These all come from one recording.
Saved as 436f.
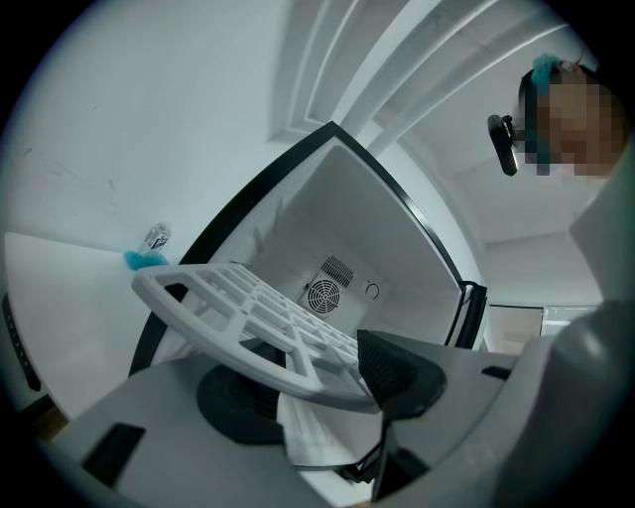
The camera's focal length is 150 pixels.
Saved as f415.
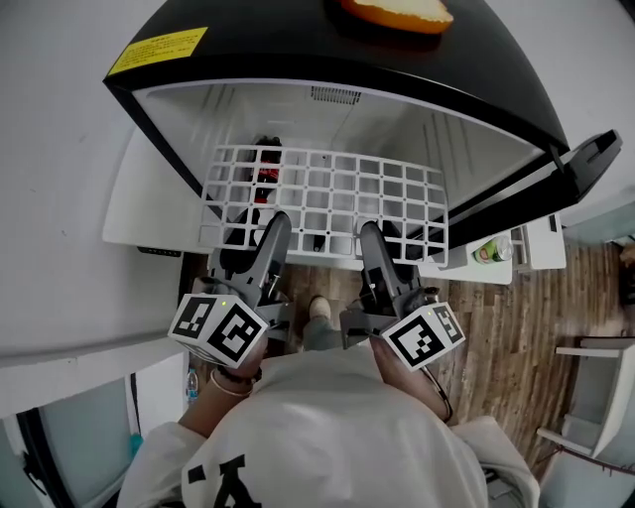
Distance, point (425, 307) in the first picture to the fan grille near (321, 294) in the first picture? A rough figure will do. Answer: about 246 mm
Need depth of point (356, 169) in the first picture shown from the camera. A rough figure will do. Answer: about 181 mm
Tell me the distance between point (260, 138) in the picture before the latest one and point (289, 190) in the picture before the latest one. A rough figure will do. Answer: about 757 mm
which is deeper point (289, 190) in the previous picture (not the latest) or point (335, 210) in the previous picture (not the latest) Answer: point (335, 210) in the previous picture (not the latest)
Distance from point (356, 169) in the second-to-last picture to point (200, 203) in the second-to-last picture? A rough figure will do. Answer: about 559 mm
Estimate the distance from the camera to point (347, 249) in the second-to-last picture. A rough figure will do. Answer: about 383 mm
